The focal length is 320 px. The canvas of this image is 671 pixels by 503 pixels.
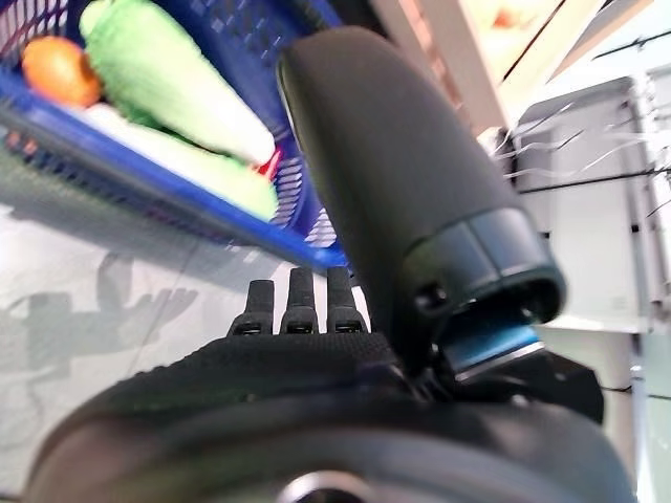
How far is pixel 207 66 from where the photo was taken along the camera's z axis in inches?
16.46

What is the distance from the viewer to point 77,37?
385mm

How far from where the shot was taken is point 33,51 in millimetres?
353

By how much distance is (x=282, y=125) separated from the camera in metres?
0.536

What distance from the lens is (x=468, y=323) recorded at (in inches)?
2.46

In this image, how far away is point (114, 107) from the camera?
40.1 cm
